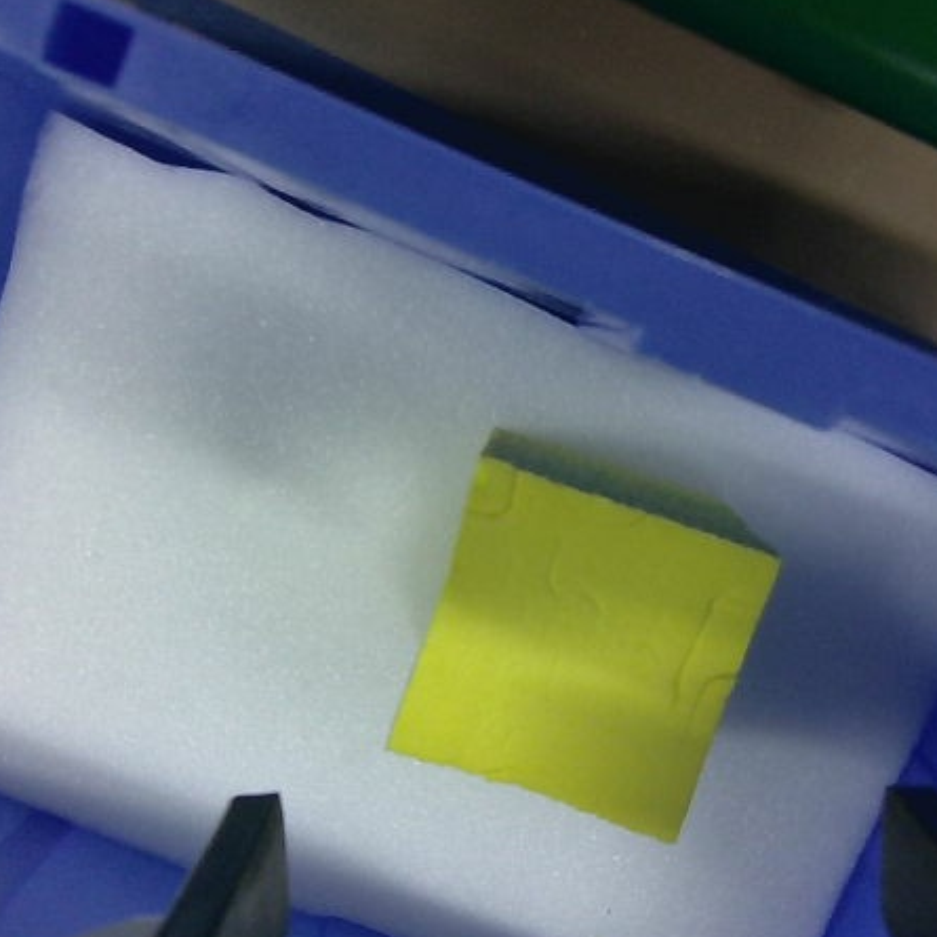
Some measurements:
Query: Let me know whether the yellow foam cube exceeds 30 millimeters in width. Answer yes or no.
Result: Yes.
